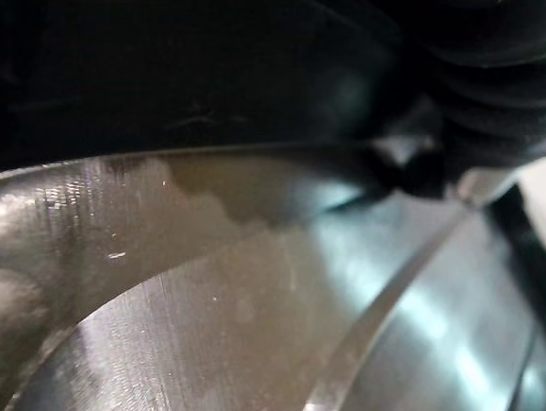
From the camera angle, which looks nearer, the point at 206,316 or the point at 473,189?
the point at 206,316

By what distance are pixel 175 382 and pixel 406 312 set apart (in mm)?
80

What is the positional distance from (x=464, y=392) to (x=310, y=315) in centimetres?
7.2

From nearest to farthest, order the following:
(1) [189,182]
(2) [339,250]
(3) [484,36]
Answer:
(3) [484,36] → (1) [189,182] → (2) [339,250]

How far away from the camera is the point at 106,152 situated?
0.208 ft

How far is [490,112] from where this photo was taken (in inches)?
2.66

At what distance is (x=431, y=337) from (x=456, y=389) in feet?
0.06

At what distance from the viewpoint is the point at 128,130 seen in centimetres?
6.3

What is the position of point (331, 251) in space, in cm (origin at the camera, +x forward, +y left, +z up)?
(8.9, -1.9, -1.5)

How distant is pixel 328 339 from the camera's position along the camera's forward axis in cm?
8.0

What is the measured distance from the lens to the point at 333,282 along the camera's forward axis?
0.285ft

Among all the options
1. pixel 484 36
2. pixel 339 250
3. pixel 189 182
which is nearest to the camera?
pixel 484 36

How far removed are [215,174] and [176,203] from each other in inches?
0.49

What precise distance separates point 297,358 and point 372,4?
3.24 inches

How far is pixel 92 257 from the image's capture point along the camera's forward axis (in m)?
0.06

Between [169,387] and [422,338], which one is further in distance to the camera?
[422,338]

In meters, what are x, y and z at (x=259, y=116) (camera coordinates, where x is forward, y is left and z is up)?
(0.073, 0.003, 0.022)

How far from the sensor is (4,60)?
0.162ft

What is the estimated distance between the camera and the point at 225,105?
0.222ft

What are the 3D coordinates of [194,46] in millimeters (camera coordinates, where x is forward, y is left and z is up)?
(57, 15, 30)

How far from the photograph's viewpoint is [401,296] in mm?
102

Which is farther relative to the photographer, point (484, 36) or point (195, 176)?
point (195, 176)
